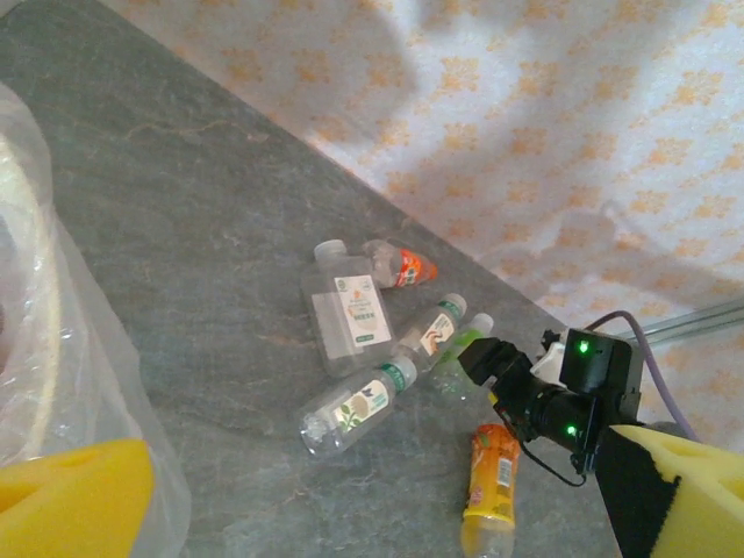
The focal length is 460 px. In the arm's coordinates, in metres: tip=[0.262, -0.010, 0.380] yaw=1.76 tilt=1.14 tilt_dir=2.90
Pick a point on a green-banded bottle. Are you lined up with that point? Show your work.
Green-banded bottle: at (349, 406)
Spot straight below the gripper: (49, 514)
Error right in the image ~ 0.231 m
Error up in the image ~ 0.105 m
Image right, in the arm's axes = (cos(yaw), sin(yaw)) = (cos(1.76), sin(1.76)) = (-0.188, 0.982)
Image up, in the arm's axes = (-sin(yaw), cos(yaw)) = (-0.982, -0.188)
Move = error right * image right + error up * image up = 0.231 * (-0.188, 0.982) + 0.105 * (-0.982, -0.188) = (-0.147, 0.207) m
Target = tip + move = (0.262, -0.010) + (-0.147, 0.207) = (0.115, 0.197) m
Distance to move = sqrt((-0.147)**2 + 0.207**2) = 0.254 m
Lined up (within 0.02 m)? 0.254 >= 0.02, so no
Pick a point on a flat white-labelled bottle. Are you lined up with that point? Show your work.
Flat white-labelled bottle: at (347, 319)
Spot straight below the gripper: (49, 514)
Error right in the image ~ 0.228 m
Error up in the image ~ 0.206 m
Image right, in the arm's axes = (cos(yaw), sin(yaw)) = (cos(1.76), sin(1.76)) = (-0.188, 0.982)
Image up, in the arm's axes = (-sin(yaw), cos(yaw)) = (-0.982, -0.188)
Move = error right * image right + error up * image up = 0.228 * (-0.188, 0.982) + 0.206 * (-0.982, -0.188) = (-0.245, 0.185) m
Target = tip + move = (0.262, -0.010) + (-0.245, 0.185) = (0.017, 0.175) m
Distance to move = sqrt((-0.245)**2 + 0.185**2) = 0.307 m
Lined up (within 0.02 m)? 0.307 >= 0.02, so no
